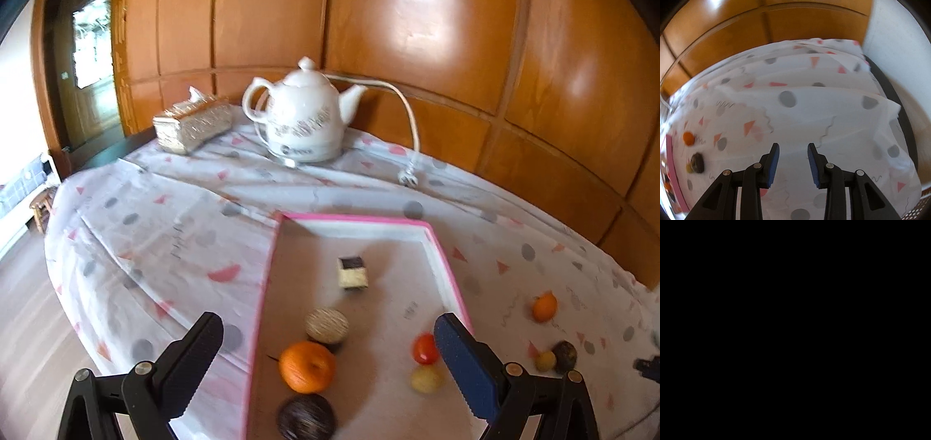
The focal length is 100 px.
Say the depth of pixel <820, 37>.
Answer:
It's about 10.7in away.
What's the z-distance of pixel <859, 72> from the camera?
Answer:
Depth: 8.6in.
Depth of pixel <875, 101> from the viewer?
Answer:
4.9in, roughly.
Which is farther out, pixel <757, 39> or pixel <809, 83>?
Answer:
Pixel <757, 39> sits farther back.
What's the distance from my viewpoint to pixel <774, 90>?
Answer:
It's about 6.7in away.
What's the depth of pixel <872, 125> in this frame?
Answer:
Its depth is about 5.6in.
